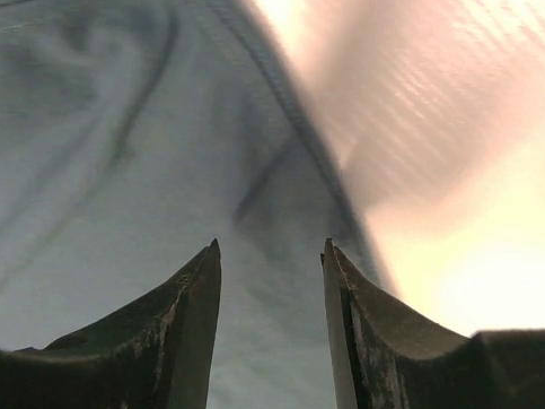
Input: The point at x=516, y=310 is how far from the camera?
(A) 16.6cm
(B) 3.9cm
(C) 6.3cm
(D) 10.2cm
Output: (A)
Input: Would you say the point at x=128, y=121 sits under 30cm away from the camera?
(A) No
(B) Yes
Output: (B)
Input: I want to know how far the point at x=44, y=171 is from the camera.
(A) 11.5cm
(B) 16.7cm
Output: (B)
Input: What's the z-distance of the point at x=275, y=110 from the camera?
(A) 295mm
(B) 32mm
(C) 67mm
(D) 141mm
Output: (D)
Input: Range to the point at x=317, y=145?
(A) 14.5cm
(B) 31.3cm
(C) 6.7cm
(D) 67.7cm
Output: (A)
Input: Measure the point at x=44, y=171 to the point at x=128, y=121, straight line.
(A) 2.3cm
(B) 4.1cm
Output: (B)
